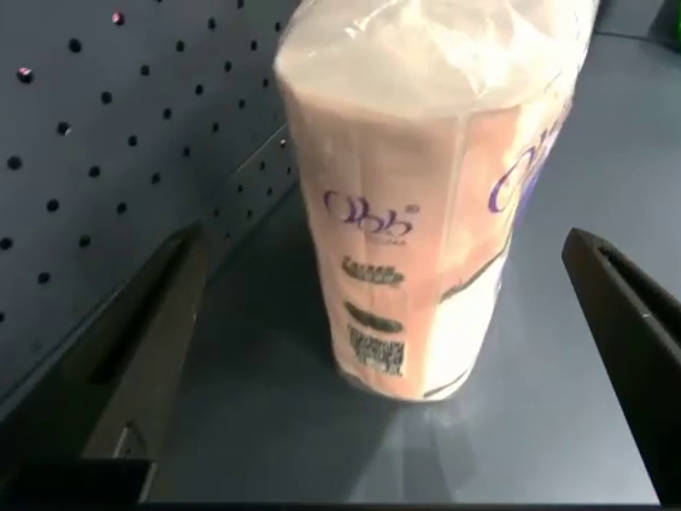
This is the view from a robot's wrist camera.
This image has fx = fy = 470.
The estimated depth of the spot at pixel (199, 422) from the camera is 25.2 centimetres.
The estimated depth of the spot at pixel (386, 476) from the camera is 21.9 centimetres.
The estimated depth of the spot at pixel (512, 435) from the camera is 22.0 centimetres.
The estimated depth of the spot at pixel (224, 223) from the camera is 32.0 centimetres.
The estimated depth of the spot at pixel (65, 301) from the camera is 24.2 centimetres.
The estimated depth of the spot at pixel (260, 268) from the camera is 31.4 centimetres.
